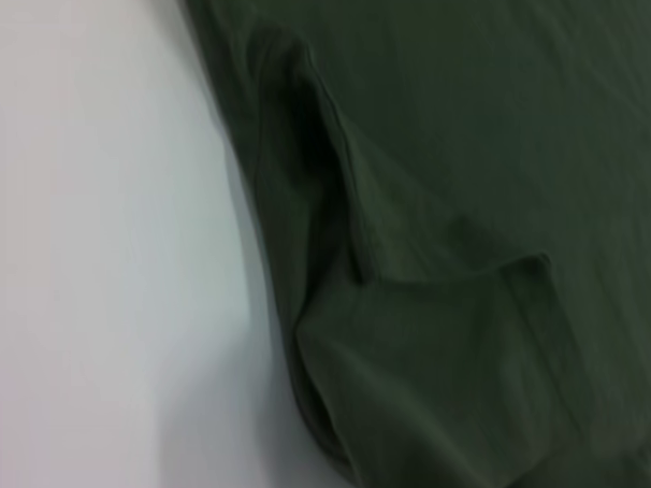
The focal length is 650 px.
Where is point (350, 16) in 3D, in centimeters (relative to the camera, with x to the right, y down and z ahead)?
(1.1, -10.0, 29.2)

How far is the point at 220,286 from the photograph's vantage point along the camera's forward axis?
0.214 m

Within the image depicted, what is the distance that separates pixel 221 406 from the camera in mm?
201

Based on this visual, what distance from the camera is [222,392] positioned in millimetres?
203

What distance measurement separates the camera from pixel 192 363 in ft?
0.658

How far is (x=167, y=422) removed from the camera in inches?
7.49

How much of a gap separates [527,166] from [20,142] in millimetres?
231

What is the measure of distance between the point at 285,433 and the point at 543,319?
135 millimetres

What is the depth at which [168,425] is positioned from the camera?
0.624 ft

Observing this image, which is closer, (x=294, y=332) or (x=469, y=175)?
(x=294, y=332)

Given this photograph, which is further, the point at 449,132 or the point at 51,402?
the point at 449,132

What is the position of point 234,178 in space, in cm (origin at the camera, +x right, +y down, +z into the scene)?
(-3.2, -2.3, 23.1)

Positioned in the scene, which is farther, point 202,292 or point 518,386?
point 518,386

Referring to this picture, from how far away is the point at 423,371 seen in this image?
0.238 meters

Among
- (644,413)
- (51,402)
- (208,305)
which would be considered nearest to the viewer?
(51,402)

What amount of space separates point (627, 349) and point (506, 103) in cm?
13.5

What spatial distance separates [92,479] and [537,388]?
178 mm

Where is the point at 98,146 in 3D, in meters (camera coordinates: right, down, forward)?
(-0.071, -0.031, 0.207)

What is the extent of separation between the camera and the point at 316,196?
0.743ft

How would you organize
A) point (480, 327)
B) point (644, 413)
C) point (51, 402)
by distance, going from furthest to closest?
point (644, 413) → point (480, 327) → point (51, 402)

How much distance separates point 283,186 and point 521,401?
13.0 cm

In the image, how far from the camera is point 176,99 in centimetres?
22.8

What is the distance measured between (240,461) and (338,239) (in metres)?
0.078
